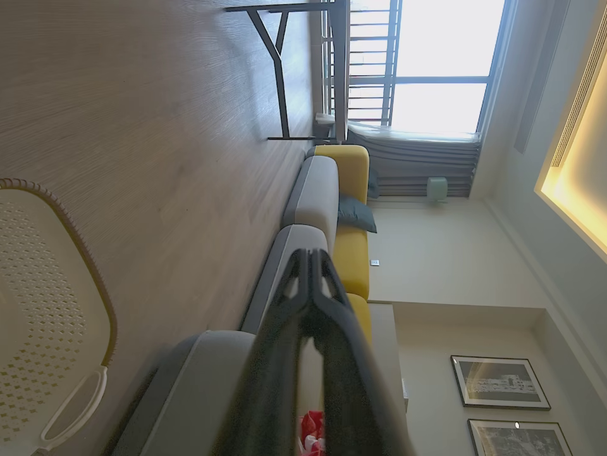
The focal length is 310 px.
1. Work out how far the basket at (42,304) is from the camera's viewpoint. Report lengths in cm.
about 45 cm
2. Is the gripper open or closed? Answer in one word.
Closed
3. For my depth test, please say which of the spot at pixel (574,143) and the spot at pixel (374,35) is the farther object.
the spot at pixel (374,35)
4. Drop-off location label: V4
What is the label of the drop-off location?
The drop-off location is labelled V4.
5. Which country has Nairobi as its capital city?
Nairobi is the capital city of Kenya.
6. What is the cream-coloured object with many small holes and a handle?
It is a plastic basket.
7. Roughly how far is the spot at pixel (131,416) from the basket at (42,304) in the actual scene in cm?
about 43 cm
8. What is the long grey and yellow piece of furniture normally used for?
It is normally used for sitting or lounging on.
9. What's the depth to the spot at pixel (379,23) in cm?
about 300 cm
